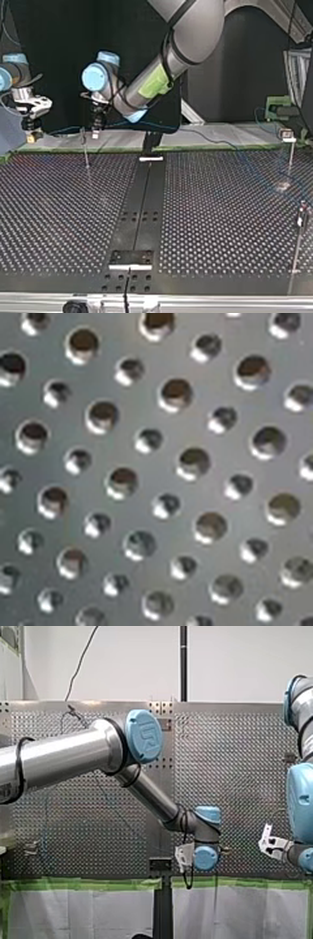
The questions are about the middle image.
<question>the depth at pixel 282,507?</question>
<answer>About 283 millimetres from the camera.</answer>
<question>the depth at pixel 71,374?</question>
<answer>About 259 millimetres from the camera.</answer>
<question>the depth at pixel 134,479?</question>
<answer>About 277 millimetres from the camera.</answer>
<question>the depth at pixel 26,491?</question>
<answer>About 269 millimetres from the camera.</answer>
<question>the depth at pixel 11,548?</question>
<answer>About 275 millimetres from the camera.</answer>
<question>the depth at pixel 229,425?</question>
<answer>About 268 millimetres from the camera.</answer>
